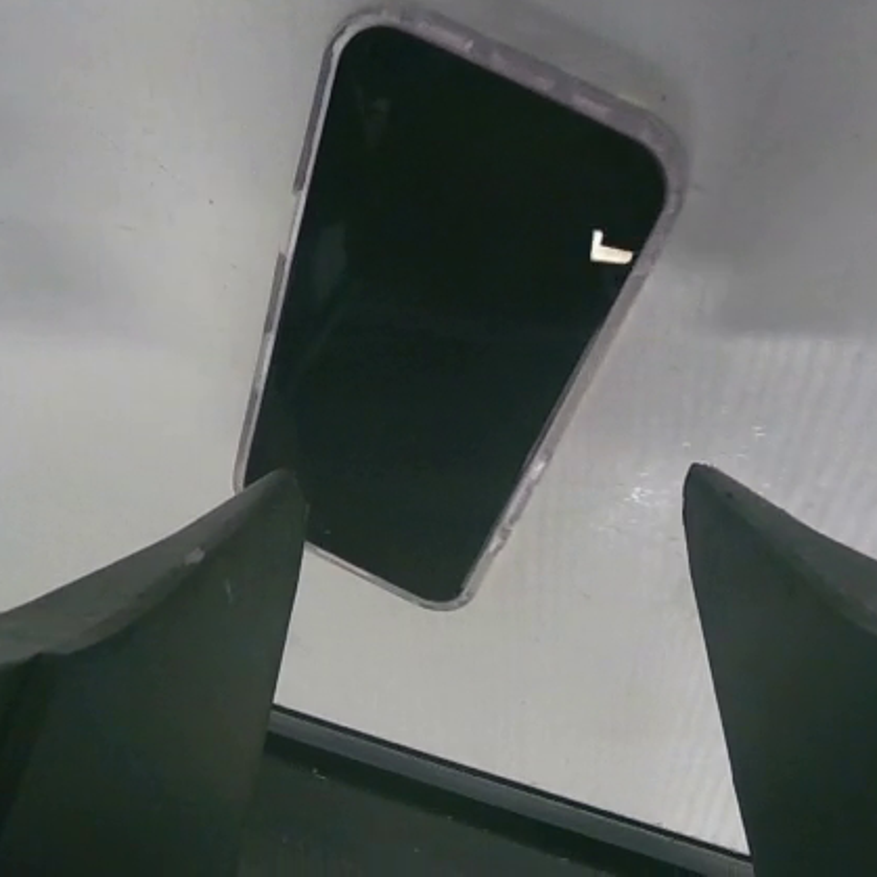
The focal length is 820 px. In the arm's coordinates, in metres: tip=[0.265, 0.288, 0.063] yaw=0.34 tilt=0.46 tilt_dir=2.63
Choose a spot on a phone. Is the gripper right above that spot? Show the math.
Phone: at (478, 218)
Going straight down, the gripper lands at: (548, 381)
Offset right in the image ≈ -0.015 m
Offset up in the image ≈ 0.036 m
Image right, in the arm's axes = (cos(yaw), sin(yaw)) = (cos(0.34), sin(0.34)) = (0.943, 0.333)
Image up, in the arm's axes = (-sin(yaw), cos(yaw)) = (-0.333, 0.943)
Move = offset right * image right + offset up * image up = -0.015 * (0.943, 0.333) + 0.036 * (-0.333, 0.943) = (-0.026, 0.029) m
New position = tip + move = (0.265, 0.288) + (-0.026, 0.029) = (0.239, 0.317) m
Length of the move = sqrt((-0.026)^2 + 0.029^2) = 0.039 m
Lined up (within 0.02 m)? 0.039 >= 0.02, so no
